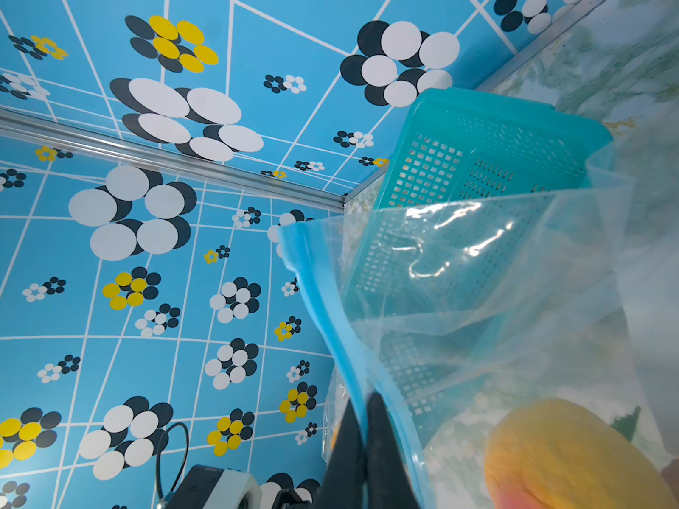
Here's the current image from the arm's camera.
1. Find which of the spot at pixel (192, 75) and the spot at pixel (66, 282) lies farther from the camera.
the spot at pixel (66, 282)
2. Find which of the spot at pixel (493, 118) and the spot at pixel (307, 415) lies farther from the camera.
the spot at pixel (307, 415)
3. how far away is the spot at pixel (97, 271) from the camera in this shot
I need it in cm.
approximately 61.5 centimeters
4. Taking depth into account, what's the distance between the spot at pixel (307, 415) and the spot at pixel (61, 296) in cm?
approximately 58.6 centimeters
5. What's the range from the camera to the spot at pixel (81, 295) in cm?
approximately 60.2 centimeters
6. Guess how far the spot at pixel (61, 296) is from the lens. I need it in cm.
approximately 59.0 centimeters
7. How far is the spot at pixel (493, 118) located from the spot at pixel (97, 271) in cm?
approximately 75.2 centimeters
8. In the actual world, the spot at pixel (192, 75) is how far from the spot at pixel (66, 282) in cm?
approximately 46.5 centimeters
